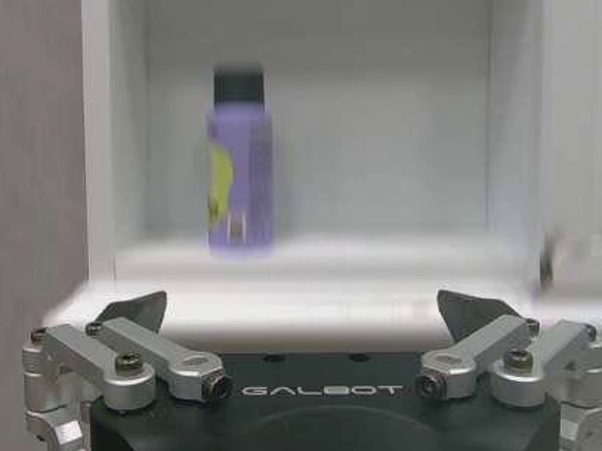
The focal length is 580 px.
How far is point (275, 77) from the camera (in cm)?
45.7
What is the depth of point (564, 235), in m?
0.328
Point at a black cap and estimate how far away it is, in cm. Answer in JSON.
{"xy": [238, 83], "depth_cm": 38.8}
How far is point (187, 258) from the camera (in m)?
0.360
